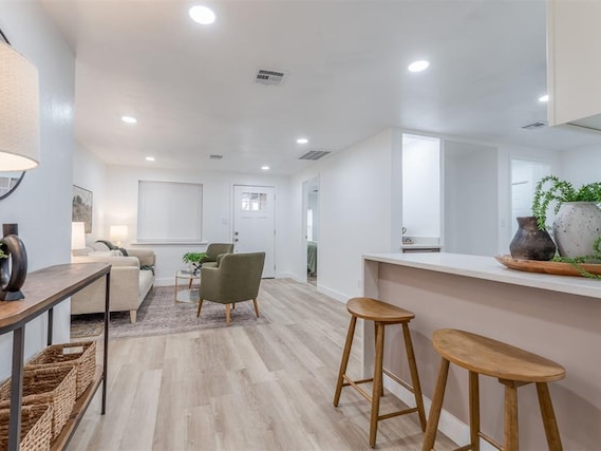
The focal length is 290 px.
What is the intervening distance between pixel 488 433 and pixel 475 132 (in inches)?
139

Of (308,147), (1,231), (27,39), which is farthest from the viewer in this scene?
(308,147)

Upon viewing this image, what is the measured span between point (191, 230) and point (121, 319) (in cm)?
278

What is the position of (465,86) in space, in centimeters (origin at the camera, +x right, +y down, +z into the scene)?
(141, -120, 253)

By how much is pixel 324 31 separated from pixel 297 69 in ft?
1.52

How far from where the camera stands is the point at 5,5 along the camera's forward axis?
1301 millimetres

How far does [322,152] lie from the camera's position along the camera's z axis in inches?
186

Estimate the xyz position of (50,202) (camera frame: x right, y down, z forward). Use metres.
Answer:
(-1.46, -0.14, 1.69)

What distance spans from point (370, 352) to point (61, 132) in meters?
2.50

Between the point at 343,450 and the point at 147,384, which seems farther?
the point at 147,384

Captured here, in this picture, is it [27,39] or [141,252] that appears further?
[141,252]

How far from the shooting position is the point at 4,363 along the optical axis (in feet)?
4.06

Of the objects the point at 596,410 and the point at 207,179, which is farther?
the point at 207,179

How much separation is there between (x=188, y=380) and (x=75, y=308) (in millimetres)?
1866

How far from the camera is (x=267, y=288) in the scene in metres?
5.39

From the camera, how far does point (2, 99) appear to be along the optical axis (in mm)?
739

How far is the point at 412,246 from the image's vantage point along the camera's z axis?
366 centimetres

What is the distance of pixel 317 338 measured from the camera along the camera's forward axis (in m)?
2.95

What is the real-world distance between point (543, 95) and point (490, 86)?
0.63 metres

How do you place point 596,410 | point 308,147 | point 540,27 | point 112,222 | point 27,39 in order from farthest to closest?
point 112,222, point 308,147, point 540,27, point 27,39, point 596,410

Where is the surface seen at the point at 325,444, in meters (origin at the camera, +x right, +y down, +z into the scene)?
(0.13, 1.12, 1.50)

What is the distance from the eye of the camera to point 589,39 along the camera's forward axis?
101 centimetres

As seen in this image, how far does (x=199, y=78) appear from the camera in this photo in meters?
2.39
